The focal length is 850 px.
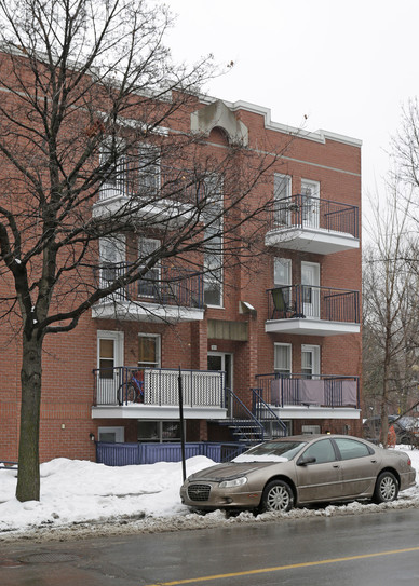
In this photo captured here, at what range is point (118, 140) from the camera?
13967 millimetres

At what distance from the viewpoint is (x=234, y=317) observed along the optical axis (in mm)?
26161

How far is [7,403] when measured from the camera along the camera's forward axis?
21277 millimetres

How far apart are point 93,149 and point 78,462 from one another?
33.0 feet

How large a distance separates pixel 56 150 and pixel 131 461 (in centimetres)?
1060

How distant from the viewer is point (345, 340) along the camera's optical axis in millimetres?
29093

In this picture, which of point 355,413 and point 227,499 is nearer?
point 227,499

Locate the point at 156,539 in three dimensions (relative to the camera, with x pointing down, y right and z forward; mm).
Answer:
(3375, -733, 11704)

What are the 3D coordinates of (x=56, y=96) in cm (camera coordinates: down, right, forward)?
(-323, -251, 1395)

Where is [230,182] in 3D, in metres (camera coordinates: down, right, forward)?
(-1.92, 0.37, 14.84)

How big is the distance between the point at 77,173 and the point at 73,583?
24.4 feet

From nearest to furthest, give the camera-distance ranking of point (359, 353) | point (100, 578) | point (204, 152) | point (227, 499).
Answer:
point (100, 578) < point (227, 499) < point (204, 152) < point (359, 353)

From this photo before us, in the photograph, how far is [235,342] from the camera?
2651cm

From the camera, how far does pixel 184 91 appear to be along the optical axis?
14845 millimetres

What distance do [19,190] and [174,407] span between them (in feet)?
24.5

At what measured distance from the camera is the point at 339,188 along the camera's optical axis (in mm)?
28932

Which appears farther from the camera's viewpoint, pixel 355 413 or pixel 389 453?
pixel 355 413

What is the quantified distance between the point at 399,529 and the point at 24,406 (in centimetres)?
628

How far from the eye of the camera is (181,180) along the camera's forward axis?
46.4 ft

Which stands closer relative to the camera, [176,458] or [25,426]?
[25,426]

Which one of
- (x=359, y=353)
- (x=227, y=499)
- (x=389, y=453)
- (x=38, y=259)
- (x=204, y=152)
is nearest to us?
(x=227, y=499)

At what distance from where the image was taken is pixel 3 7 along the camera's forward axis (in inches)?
563

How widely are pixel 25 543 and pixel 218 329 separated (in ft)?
48.6
